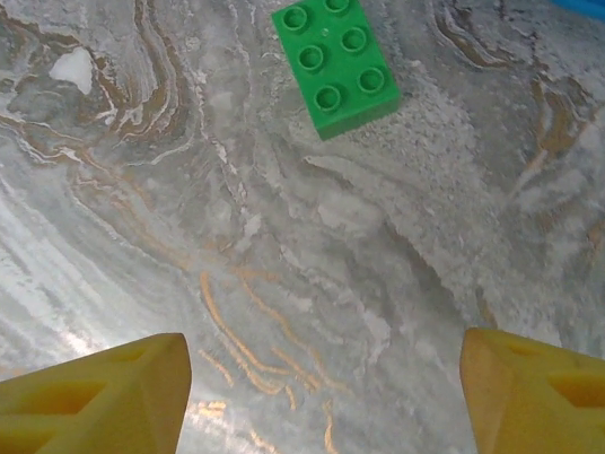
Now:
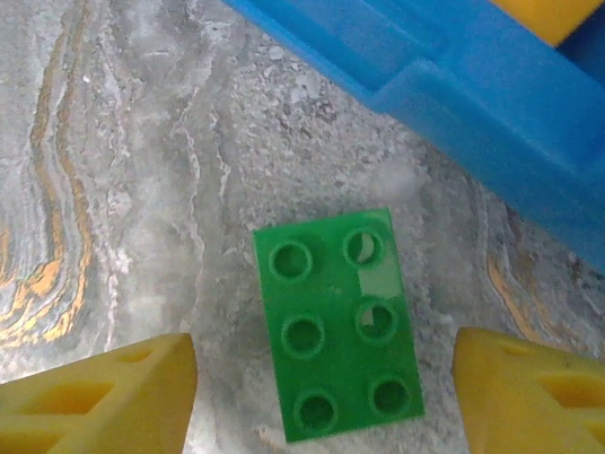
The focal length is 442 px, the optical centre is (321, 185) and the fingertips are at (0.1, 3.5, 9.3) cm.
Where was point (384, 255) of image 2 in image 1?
[351, 5]
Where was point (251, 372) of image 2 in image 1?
[293, 124]
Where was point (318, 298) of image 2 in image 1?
[315, 36]
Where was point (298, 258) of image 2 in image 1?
[298, 15]
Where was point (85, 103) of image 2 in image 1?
out of view
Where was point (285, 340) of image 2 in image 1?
[300, 62]
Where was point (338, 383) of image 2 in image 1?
[337, 79]
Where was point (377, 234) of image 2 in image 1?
out of view
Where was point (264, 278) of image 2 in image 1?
[281, 32]
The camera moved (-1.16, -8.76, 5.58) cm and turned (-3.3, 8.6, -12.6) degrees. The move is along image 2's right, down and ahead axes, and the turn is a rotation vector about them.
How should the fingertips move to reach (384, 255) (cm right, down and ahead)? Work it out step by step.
Match in image 1: (351, 5)
Lens distortion: small
Corrected for the turn = (351, 5) rotated by (3.3, -8.6, 12.6) degrees = (327, -20)
Parallax in y = -20 − 255 = -275 px
Pixels from centre = -20 − 185 = -205 px
Depth = (focal length × move down − pixels from centre × move ahead) / parallax = (442 × (-8.76) − (-205) × 5.58) / (-275) = (-3871.92 − (-1143.9)) / (-275) = -2728.02 / (-275) = 9.9 cm
Right of the camera = (x − centre x) × depth / focal length = (384 − 321) × 9.9 / 442 = 1.4 cm
Down from the camera = (y − centre y) × depth / focal length = (255 − 185) × 9.9 / 442 = 1.6 cm
Offset = (right, down, depth) − fingertips = (1.4, 1.6, 9.9) − (0.1, 3.5, 9.3) = (1.3, -1.9, 0.6) cm
Would the fingertips close on that exact spot? maybe
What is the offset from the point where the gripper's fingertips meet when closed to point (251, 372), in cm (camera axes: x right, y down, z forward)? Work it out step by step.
Match in image 1: (293, 124)
Lens distortion: small
Corrected for the turn = (293, 124) rotated by (3.3, -8.6, 12.6) degrees = (243, 84)
Parallax in y = 84 − 372 = -288 px
Pixels from centre = 84 − 185 = -101 px
Depth = (focal length × move down − pixels from centre × move ahead) / parallax = (442 × (-8.76) − (-101) × 5.58) / (-288) = (-3871.92 − (-563.58)) / (-288) = -3308.34 / (-288) = 11.5 cm
Right of the camera = (x − centre x) × depth / focal length = (251 − 321) × 11.5 / 442 = -1.8 cm
Down from the camera = (y − centre y) × depth / focal length = (372 − 185) × 11.5 / 442 = 4.9 cm
Offset = (right, down, depth) − fingertips = (-1.8, 4.9, 11.5) − (0.1, 3.5, 9.3) = (-1.9, 1.4, 2.2) cm
Would the fingertips close on that exact spot? no
